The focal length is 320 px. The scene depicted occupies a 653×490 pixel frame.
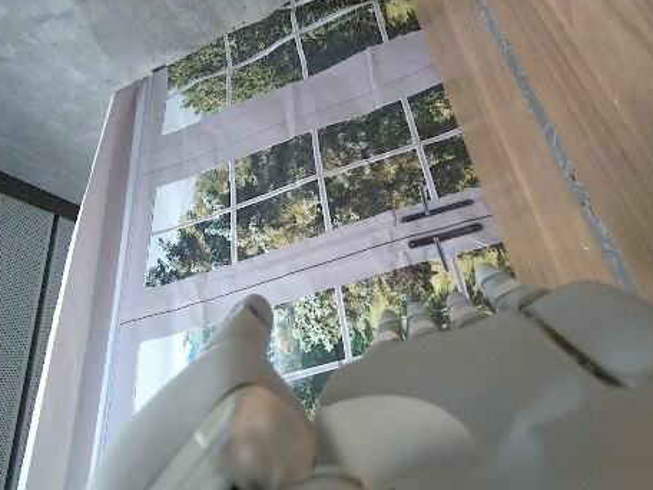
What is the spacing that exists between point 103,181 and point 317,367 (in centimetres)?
73.1

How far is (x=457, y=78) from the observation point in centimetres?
51.0

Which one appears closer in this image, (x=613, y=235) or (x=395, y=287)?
(x=613, y=235)

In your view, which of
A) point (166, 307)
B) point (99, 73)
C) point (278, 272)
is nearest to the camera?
point (278, 272)

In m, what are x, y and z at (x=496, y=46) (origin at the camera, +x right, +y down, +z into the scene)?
(0.181, -0.193, 0.322)

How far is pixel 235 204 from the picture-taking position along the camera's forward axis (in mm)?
715

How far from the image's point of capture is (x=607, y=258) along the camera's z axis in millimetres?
217

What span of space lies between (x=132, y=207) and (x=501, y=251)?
0.817m

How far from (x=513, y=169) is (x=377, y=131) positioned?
341 mm

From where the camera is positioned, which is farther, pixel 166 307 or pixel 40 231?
pixel 40 231

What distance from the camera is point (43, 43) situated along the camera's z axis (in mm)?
1002

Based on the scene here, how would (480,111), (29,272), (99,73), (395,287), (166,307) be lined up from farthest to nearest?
(29,272), (99,73), (166,307), (395,287), (480,111)

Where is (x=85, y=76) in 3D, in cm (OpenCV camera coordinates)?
(-72.3, -47.0, 108.4)

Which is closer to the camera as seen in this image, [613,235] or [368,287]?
[613,235]

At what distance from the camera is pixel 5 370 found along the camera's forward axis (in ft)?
3.958

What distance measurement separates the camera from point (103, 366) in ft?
2.220

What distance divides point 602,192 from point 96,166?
41.68 inches

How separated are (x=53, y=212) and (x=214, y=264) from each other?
1.227m

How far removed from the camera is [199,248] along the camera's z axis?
0.705 metres

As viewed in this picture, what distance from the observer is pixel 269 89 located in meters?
0.816

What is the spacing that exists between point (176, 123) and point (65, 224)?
974 mm

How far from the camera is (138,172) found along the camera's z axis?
2.843 feet

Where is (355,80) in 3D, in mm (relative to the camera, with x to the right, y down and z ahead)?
(71, -341, 727)
